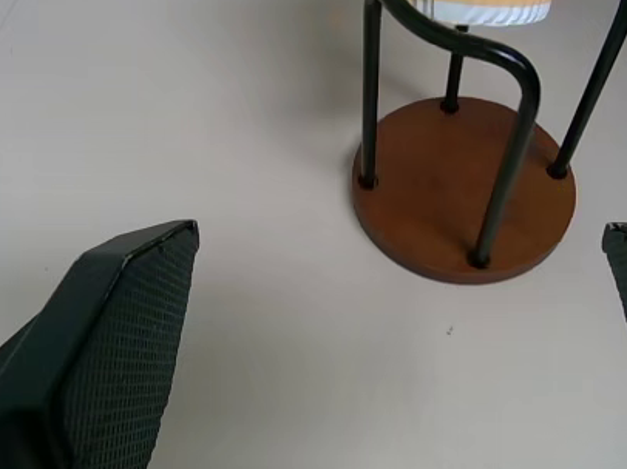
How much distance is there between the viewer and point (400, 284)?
263mm

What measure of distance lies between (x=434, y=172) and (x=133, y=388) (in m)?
0.223

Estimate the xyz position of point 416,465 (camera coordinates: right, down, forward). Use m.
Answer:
(0.038, 0.085, 0.228)

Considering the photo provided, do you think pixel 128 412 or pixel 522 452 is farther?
pixel 522 452

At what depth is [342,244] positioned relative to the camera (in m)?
0.274

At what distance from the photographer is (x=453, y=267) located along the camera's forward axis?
0.255m

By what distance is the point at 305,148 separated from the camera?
0.302 m

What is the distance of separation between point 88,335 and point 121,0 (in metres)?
0.351

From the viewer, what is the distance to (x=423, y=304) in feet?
0.846

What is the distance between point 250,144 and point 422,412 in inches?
5.97

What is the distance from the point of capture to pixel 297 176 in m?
0.294

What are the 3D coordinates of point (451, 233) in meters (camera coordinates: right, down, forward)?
(0.060, -0.001, 0.264)

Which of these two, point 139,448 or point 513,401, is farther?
point 513,401

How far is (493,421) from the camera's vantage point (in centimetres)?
23.4

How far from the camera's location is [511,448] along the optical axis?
229 millimetres

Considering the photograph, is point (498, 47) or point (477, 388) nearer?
point (498, 47)

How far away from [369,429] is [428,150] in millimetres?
130

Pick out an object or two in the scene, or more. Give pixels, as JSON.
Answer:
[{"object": "holder", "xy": [465, 188]}]
